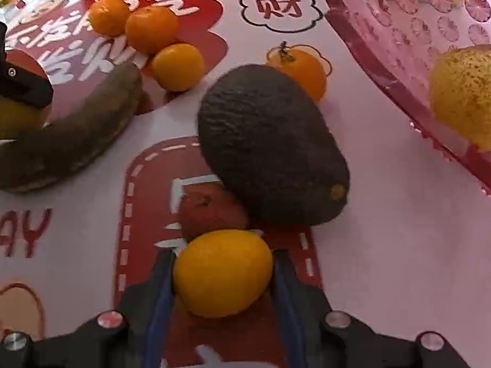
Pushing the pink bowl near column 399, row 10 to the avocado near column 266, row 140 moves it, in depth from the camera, closer
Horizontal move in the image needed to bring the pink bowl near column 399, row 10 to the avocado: left.
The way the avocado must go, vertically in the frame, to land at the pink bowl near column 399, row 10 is up.
